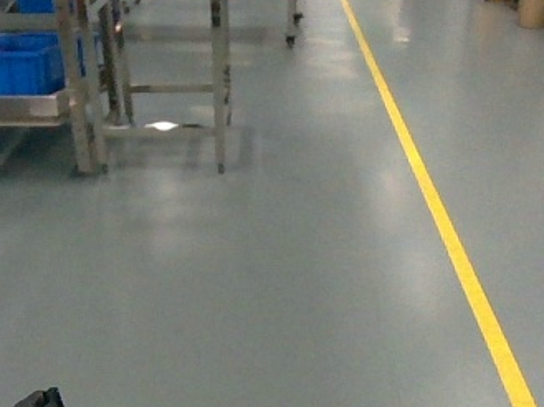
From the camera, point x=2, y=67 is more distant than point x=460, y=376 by 0.74 m.
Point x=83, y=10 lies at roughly 2.38 m from the camera.
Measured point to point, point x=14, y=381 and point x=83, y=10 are 1.38 m apart.
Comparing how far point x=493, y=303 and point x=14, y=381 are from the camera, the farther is point x=493, y=303.
